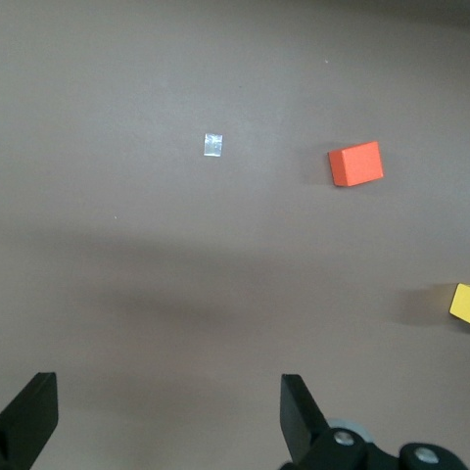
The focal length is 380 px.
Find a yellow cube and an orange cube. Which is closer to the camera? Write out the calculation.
Yellow cube: pixel (468, 296), depth ≈ 55.4 cm
Orange cube: pixel (357, 164), depth ≈ 49.6 cm
Depths: 49.6 < 55.4
Answer: orange cube
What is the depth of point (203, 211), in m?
0.55
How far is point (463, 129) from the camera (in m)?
0.54
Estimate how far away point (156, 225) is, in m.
0.55
